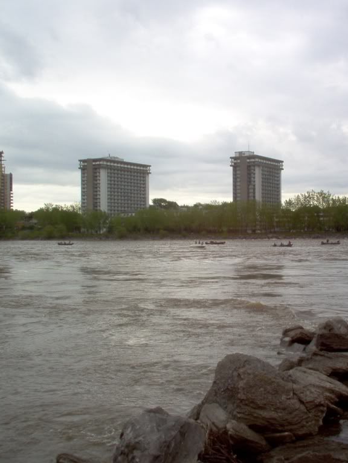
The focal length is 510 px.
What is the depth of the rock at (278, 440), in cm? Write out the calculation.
Endpoints: (267, 441), (294, 436)
Real size ≈ 34.6 cm
Size in pixels = √((294 − 267)² + (441 − 436)²) = 27 px
Depth = focal length × real size / size in pixels = 510 × 34.6 / 27 = 653.6 cm
